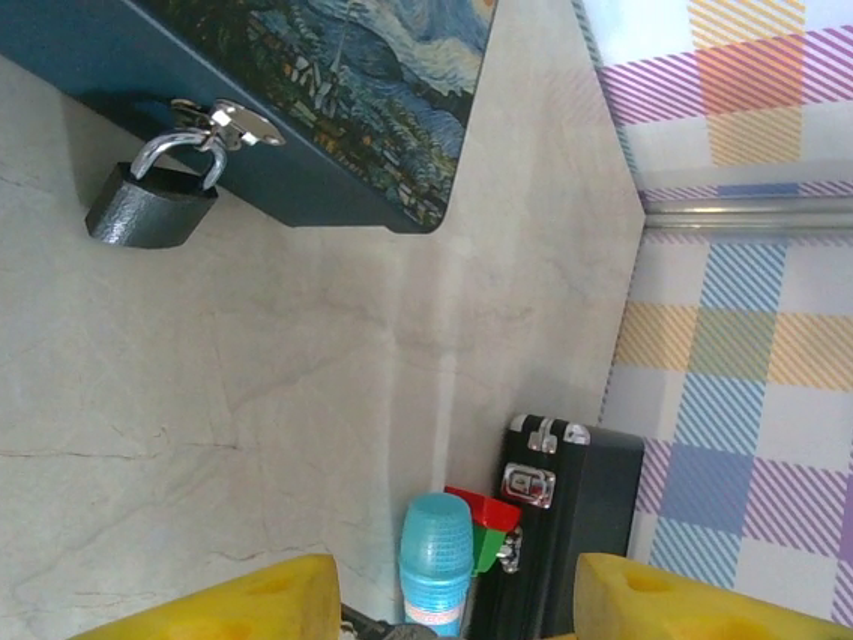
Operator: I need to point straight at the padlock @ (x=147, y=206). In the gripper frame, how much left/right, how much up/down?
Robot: You'd move 9.4 cm to the left and 3.6 cm up.
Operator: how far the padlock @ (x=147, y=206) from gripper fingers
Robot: 15.4 cm, roughly.
